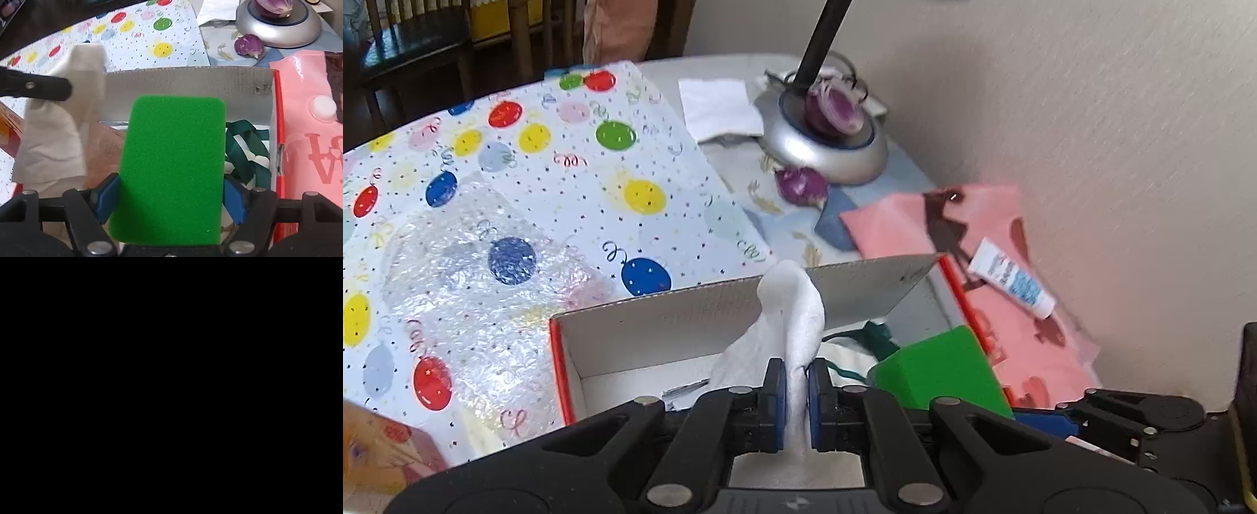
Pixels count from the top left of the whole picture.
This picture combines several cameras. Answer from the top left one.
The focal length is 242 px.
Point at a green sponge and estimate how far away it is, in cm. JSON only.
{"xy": [173, 167], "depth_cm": 13.9}
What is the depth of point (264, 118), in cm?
28.8
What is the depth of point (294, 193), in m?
0.232
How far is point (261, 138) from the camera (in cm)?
28.9
